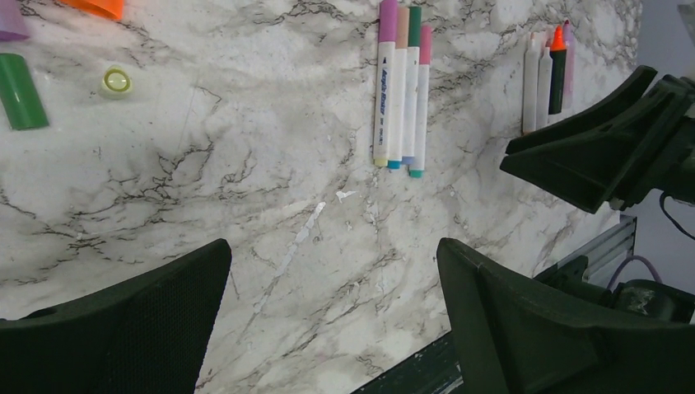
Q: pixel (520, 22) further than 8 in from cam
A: yes
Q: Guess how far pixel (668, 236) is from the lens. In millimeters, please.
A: Its depth is about 642 mm.
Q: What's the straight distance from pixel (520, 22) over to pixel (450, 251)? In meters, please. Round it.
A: My estimate is 0.35 m.
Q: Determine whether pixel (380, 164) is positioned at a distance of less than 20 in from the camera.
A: yes
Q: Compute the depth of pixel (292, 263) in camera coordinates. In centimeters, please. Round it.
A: Roughly 25 cm.
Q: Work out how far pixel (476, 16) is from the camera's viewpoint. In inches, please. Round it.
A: The camera is 13 in from pixel (476, 16).
